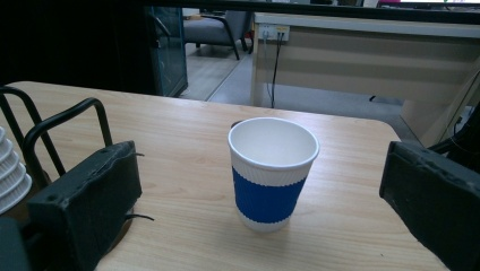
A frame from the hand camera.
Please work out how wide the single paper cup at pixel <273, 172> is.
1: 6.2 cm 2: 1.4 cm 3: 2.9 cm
1
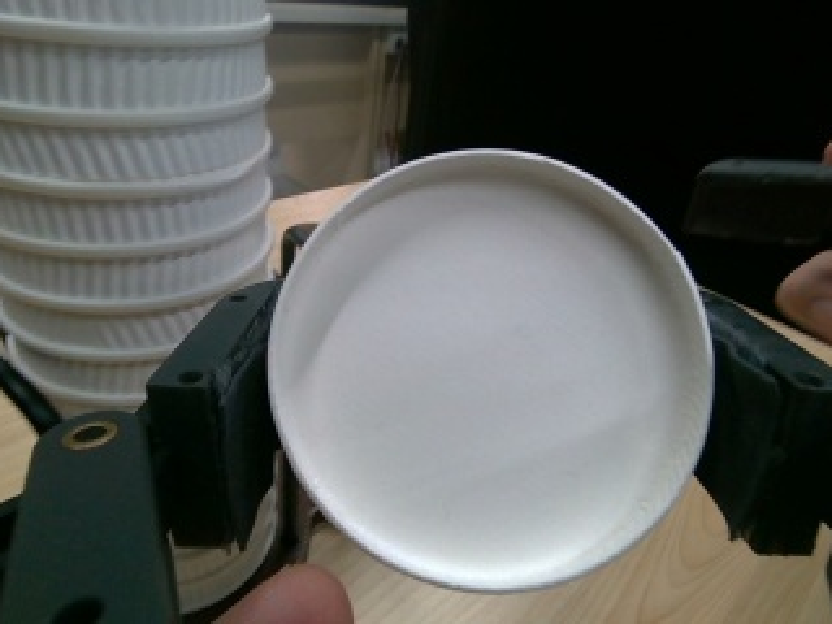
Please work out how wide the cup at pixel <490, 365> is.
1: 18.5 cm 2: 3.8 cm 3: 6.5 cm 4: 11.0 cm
3
